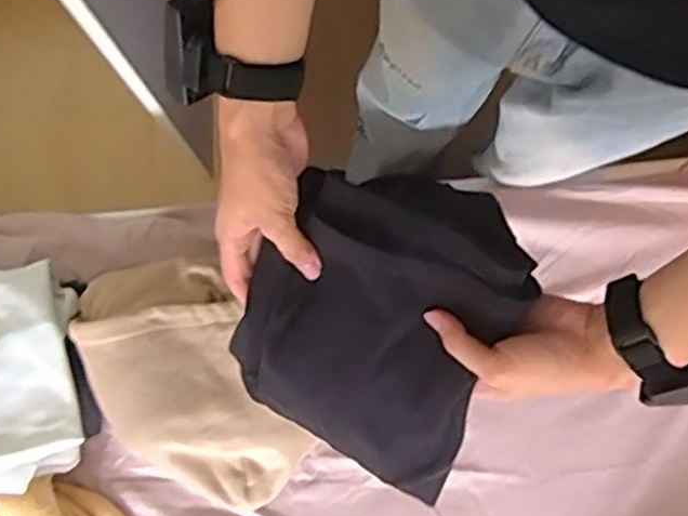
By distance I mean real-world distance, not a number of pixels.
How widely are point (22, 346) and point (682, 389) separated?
2.161ft

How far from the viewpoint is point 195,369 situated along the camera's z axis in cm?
83.5

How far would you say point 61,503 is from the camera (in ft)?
2.766

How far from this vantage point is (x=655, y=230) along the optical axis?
3.045 feet

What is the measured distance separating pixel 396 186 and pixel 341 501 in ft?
1.622

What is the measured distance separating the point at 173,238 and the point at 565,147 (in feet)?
1.509

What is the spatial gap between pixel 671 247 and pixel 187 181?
93.4 centimetres

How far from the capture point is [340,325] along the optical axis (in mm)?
570

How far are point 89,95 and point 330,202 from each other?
42.60 inches

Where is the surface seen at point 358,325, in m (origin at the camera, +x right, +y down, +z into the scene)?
(0.010, 0.048, 0.562)

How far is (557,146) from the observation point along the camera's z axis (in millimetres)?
763

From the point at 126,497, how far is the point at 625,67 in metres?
0.704

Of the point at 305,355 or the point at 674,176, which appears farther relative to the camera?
the point at 674,176

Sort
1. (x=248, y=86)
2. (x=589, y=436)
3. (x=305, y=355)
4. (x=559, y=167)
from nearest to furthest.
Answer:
(x=248, y=86), (x=305, y=355), (x=559, y=167), (x=589, y=436)

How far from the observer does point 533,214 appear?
0.964 metres

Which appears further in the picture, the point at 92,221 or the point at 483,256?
the point at 92,221

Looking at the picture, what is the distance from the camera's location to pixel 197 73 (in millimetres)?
501

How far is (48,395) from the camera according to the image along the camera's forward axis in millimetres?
832

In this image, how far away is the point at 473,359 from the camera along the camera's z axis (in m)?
0.523

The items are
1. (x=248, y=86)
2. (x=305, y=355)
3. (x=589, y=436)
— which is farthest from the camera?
(x=589, y=436)

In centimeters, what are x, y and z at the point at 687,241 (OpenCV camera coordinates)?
(39.7, -1.9, 92.2)

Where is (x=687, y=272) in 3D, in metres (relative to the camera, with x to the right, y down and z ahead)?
(0.204, 0.008, 0.473)

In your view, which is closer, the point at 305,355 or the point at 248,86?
the point at 248,86
